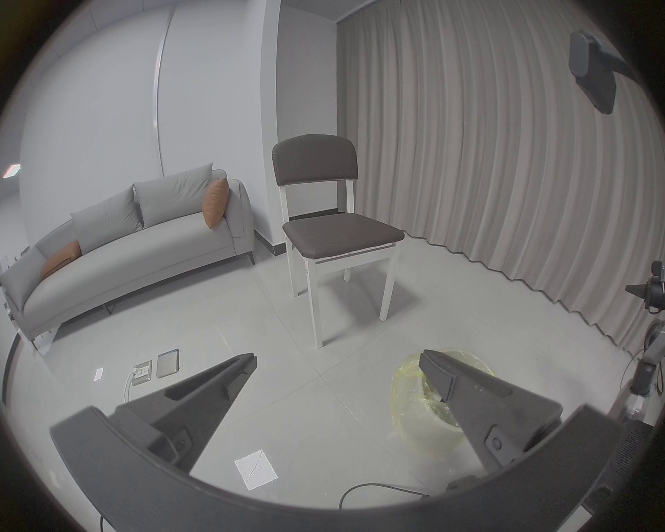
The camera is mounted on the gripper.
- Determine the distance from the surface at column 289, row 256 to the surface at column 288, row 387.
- 580 mm
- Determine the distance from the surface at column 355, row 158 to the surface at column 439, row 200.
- 1037 mm
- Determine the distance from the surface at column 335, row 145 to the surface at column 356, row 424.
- 1066 mm
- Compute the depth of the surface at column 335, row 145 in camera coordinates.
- 709 mm
